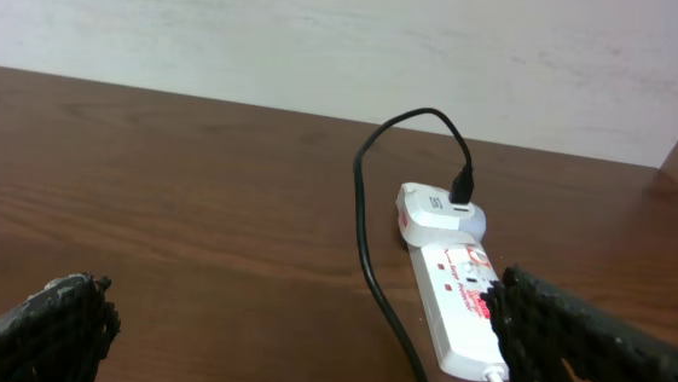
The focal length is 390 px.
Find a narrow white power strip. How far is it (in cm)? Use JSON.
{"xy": [442, 226], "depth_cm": 34.1}
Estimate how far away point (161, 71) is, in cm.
60.5
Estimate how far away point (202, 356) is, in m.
0.259
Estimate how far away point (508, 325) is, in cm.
9.1
